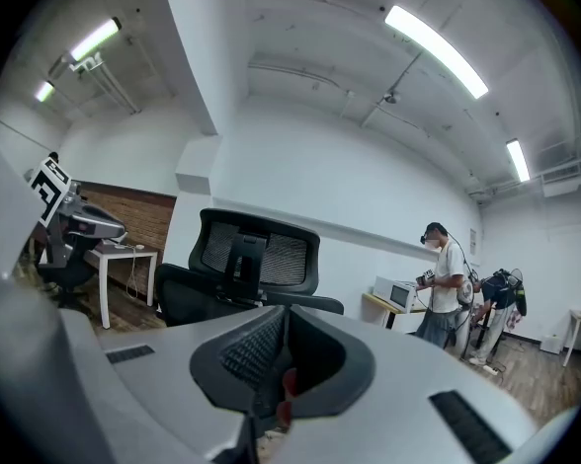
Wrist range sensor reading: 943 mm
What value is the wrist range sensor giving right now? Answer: The wrist range sensor reads 943 mm.
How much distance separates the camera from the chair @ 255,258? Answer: It's roughly 29 centimetres from the lens.
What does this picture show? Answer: It shows a fisheye view past a gripper into a white-walled room with a black office chair and two people working on the right.
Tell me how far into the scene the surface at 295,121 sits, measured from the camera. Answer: The camera is 173 centimetres from the surface at 295,121.
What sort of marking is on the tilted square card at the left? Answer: A blocky black-and-white pattern, like a fiducial marker.
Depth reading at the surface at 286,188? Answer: About 161 centimetres.
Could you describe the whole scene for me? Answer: This is a wide, fisheye view of a room with white walls, a wood-look floor and long bright lights on the ceiling. A black mesh-backed office chair stands in the middle, with pale gripper parts in the foreground. On the right, two people wearing gear stand near a table with a white microwave-like appliance, and on the left there is a white table beside some equipment.
